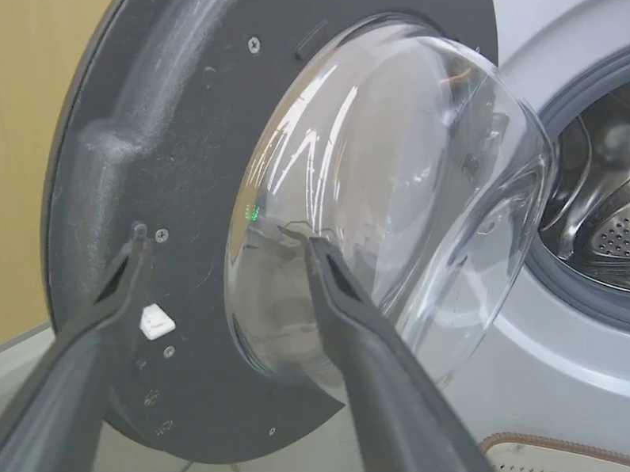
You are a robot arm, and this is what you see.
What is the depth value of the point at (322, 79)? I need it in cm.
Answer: 22.5
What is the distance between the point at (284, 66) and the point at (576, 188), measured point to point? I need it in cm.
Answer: 80.8
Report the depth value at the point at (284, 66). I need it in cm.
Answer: 21.1
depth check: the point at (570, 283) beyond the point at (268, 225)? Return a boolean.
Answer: True
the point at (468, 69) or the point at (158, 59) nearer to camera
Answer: point at (158, 59)
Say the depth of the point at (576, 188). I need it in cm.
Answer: 83.5
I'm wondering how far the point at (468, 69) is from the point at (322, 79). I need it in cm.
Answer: 10.6
